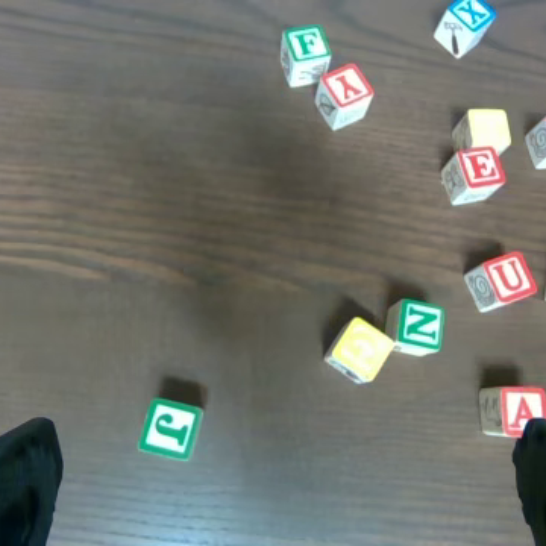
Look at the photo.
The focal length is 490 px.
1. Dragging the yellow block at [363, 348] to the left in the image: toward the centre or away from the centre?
toward the centre
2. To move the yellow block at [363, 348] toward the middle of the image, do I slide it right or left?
left
